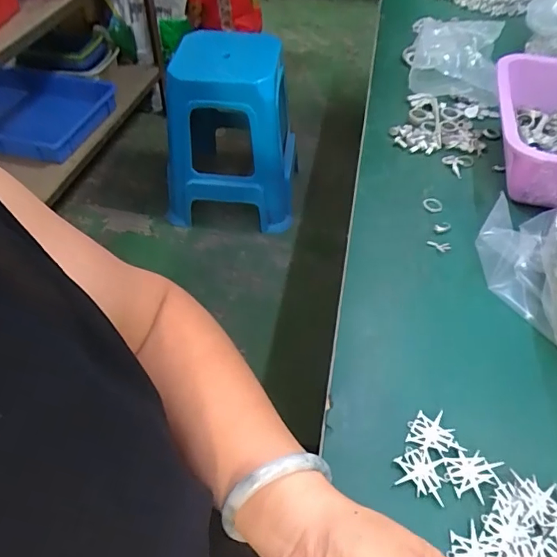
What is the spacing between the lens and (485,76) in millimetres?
623

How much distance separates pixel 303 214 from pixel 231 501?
139.9cm

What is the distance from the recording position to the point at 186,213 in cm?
150.0

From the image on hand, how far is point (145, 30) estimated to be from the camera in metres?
1.59

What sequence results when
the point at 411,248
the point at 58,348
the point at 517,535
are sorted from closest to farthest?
the point at 58,348 < the point at 517,535 < the point at 411,248

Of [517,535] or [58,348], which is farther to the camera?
[517,535]

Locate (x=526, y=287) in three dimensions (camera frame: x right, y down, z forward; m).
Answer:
(0.232, 0.008, 0.439)

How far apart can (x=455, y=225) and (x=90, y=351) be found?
0.40m

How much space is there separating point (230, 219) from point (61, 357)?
137.5cm

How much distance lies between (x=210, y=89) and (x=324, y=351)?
2.396 feet

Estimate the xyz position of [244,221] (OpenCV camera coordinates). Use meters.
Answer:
(-0.112, -0.191, 1.562)

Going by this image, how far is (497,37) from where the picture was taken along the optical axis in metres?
0.68

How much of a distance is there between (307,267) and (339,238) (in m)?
0.17

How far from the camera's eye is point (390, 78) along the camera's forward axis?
29.28 inches

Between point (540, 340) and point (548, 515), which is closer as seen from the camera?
point (548, 515)

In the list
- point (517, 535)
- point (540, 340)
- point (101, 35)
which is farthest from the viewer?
point (101, 35)

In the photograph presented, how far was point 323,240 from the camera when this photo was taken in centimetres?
156.4

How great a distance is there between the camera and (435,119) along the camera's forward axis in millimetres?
609

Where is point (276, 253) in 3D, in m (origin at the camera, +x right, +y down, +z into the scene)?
(-0.005, -0.080, 1.475)

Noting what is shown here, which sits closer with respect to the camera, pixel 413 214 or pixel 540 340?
pixel 540 340

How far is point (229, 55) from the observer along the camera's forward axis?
1161 millimetres

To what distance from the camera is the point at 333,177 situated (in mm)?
1684

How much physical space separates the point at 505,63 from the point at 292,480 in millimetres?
576
